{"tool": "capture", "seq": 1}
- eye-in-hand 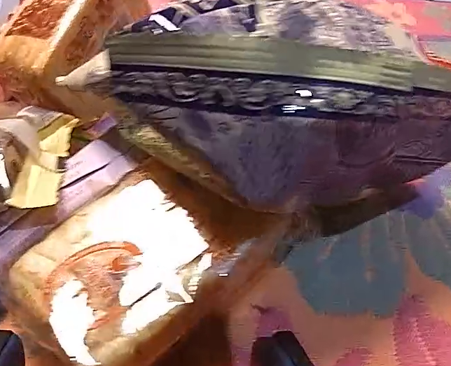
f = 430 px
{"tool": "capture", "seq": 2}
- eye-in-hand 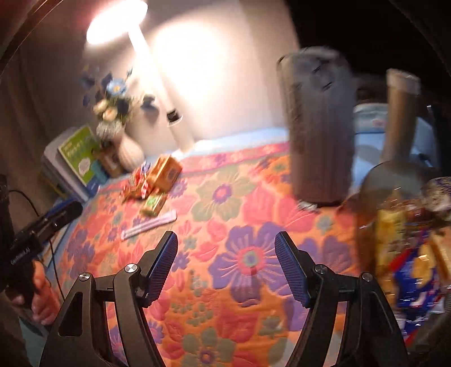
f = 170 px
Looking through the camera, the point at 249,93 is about 422mm away.
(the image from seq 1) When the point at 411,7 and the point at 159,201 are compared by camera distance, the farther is the point at 411,7.
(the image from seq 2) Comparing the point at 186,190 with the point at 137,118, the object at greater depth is the point at 137,118.
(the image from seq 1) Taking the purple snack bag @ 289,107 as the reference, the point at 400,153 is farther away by 21mm.
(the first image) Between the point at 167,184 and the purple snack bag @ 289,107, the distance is 53mm.
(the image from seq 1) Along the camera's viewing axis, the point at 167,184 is 120mm out.
